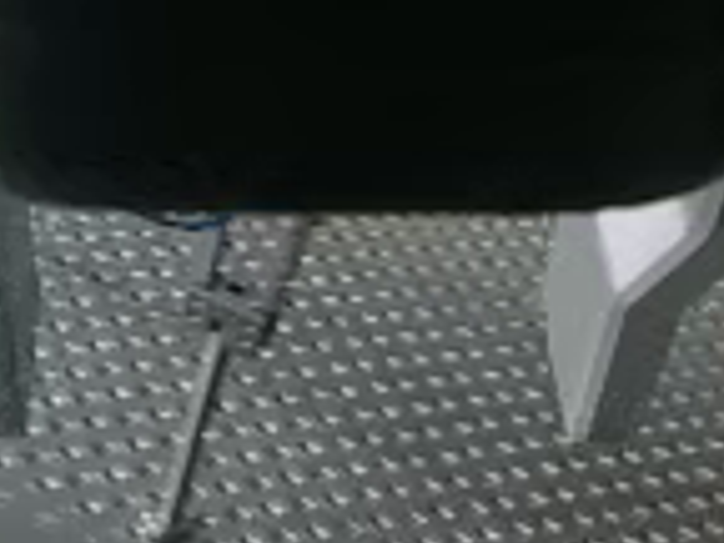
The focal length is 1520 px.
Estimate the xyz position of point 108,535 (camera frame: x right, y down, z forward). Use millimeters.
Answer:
(-95, 99, 566)

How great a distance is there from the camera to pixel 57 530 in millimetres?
560

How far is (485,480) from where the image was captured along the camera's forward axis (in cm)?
64.3

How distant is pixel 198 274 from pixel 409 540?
16.5 centimetres

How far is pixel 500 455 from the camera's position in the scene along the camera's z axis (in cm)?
65.7

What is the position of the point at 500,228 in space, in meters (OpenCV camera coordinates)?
(0.069, -0.021, 0.783)

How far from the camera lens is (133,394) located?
62.4 cm

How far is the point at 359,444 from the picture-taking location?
0.64m

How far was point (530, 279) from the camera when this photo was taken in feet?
2.48

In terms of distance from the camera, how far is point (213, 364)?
20.43 inches

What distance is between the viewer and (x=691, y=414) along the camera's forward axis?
0.71 meters

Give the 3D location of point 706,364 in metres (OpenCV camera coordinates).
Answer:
(0.160, 0.044, 0.741)

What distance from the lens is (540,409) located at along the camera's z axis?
0.68 m
